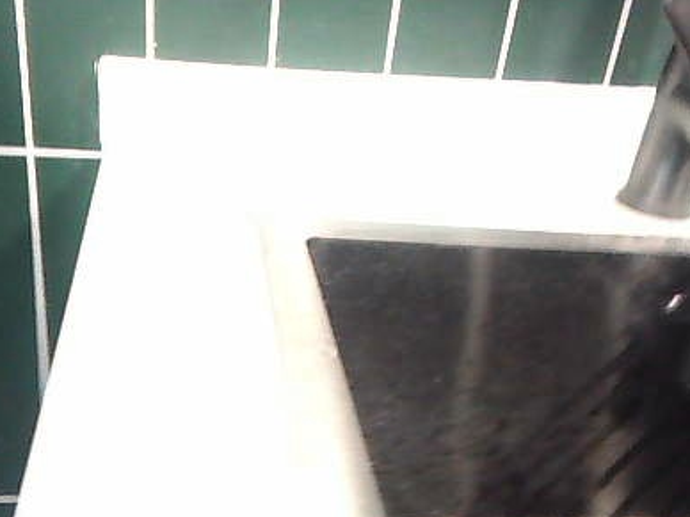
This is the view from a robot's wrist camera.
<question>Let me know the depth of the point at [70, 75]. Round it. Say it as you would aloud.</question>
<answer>Fifty centimetres</answer>
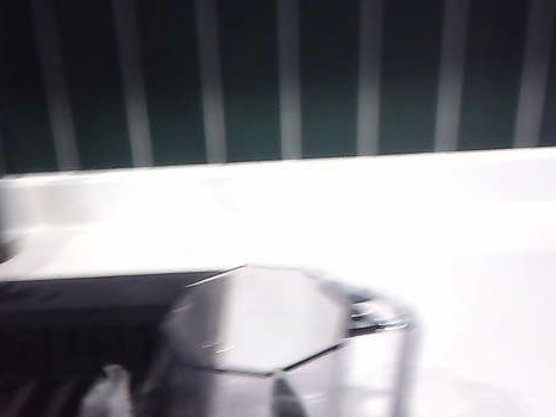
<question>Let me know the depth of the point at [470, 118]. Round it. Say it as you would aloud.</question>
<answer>Fifty-four centimetres</answer>
